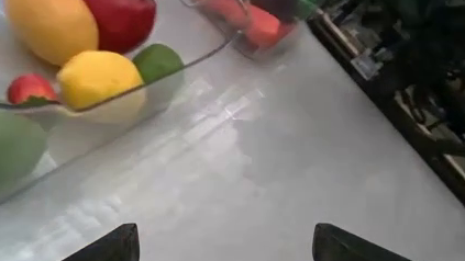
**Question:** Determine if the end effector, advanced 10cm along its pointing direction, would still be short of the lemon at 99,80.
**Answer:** yes

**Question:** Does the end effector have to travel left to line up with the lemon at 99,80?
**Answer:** yes

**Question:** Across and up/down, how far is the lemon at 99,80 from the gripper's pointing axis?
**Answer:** left: 7.6cm, then up: 3.6cm

